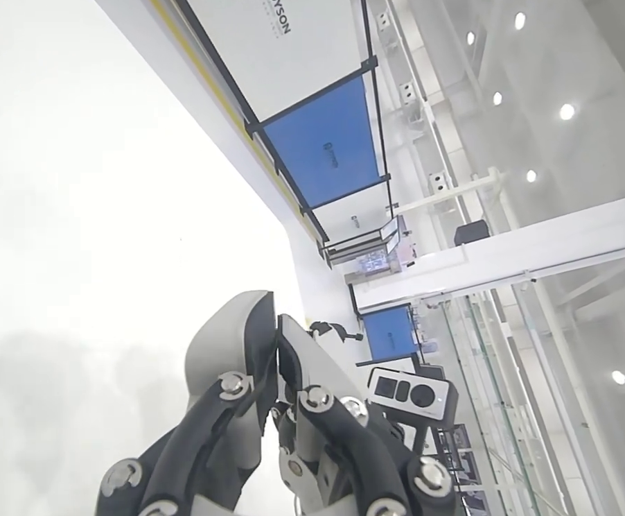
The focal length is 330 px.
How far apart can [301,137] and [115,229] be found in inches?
104.63

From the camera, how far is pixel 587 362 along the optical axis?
437.3 centimetres

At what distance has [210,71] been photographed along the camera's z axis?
2192 mm

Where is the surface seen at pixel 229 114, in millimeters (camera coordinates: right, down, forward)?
(-588, -971, 2301)

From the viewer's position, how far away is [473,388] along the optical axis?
5.181 m

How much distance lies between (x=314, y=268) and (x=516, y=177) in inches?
138.65

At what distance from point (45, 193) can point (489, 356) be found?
6.097 metres

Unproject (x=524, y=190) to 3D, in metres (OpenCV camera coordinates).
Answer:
(2.916, -0.887, 4.955)

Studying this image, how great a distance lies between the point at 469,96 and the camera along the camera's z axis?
5.718 meters

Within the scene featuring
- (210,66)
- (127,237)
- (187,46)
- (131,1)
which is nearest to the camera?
(127,237)

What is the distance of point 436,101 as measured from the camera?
231.09 inches

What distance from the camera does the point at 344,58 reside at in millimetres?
2294

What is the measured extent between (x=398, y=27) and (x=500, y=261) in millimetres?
4337

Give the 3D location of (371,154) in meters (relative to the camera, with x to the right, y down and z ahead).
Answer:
(0.484, -0.861, 2.966)

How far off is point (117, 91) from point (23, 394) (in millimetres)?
298

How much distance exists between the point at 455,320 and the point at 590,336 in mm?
1702

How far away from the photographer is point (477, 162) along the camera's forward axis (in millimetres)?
5502

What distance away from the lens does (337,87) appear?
244.4 cm

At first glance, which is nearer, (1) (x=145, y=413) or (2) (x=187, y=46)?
(1) (x=145, y=413)

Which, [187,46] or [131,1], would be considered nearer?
[131,1]

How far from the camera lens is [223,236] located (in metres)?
0.455

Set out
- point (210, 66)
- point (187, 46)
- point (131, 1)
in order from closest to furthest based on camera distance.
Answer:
point (131, 1), point (187, 46), point (210, 66)

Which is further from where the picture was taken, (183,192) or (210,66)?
(210,66)
